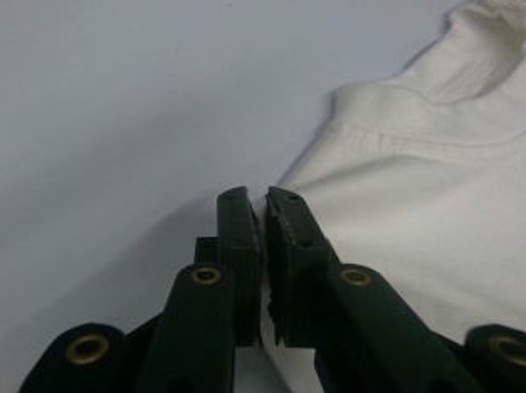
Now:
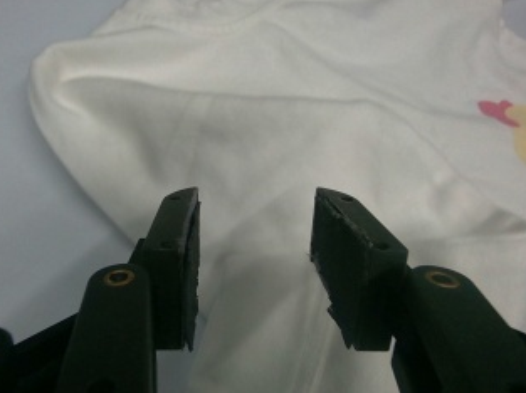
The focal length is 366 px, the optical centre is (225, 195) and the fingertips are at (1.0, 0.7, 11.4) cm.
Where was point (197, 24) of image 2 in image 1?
[470, 147]
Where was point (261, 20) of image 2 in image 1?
out of view
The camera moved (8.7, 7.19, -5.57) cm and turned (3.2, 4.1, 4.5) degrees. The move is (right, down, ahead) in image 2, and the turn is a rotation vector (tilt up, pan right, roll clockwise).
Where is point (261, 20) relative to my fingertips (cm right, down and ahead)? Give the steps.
In image 1: out of view, so can't triangulate
Estimated depth ~ 20.8 cm
Right of the camera = (x - centre x) * depth / focal length = (261 - 225) * 20.8 / 366 = 2.0 cm
Down from the camera = (y - centre y) * depth / focal length = (20 - 195) * 20.8 / 366 = -9.9 cm
From the fingertips = (right, down, depth) - fingertips = (2.0, -9.9, 20.8) - (1.0, 0.7, 11.4) = (1.0, -10.6, 9.4) cm
Is that point where the fingertips would close? no
